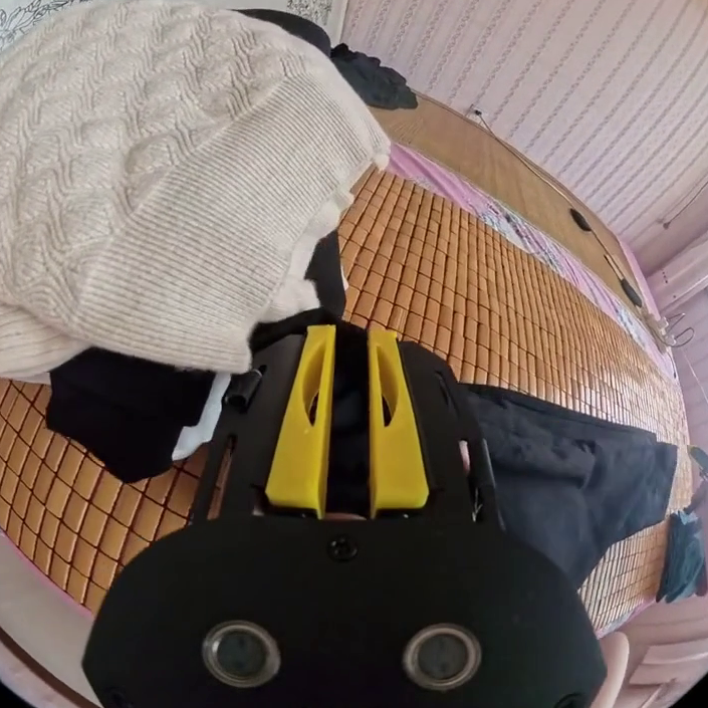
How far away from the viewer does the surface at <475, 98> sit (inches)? Approximately 40.8 inches.
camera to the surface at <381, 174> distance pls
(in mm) About 547 millimeters.
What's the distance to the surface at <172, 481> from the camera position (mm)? Maybe 227 millimeters.
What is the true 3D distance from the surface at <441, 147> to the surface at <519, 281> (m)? That's roughly 0.592 meters.
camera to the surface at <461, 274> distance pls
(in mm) That's 480 millimeters.
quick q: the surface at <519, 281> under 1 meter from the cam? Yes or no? yes
